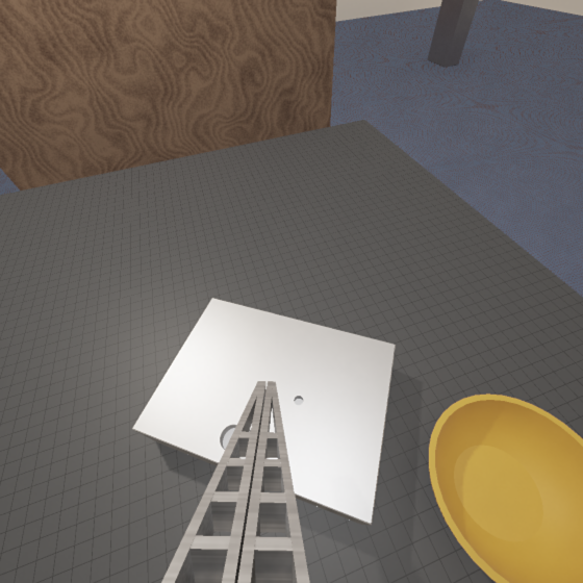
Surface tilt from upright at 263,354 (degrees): 90
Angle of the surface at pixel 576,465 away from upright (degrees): 25
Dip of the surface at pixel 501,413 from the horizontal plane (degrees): 64
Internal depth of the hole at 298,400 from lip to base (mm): 5
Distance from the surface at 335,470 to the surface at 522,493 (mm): 102
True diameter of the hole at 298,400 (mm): 5
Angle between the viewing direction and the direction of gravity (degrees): 38
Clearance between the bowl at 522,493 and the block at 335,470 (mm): 22
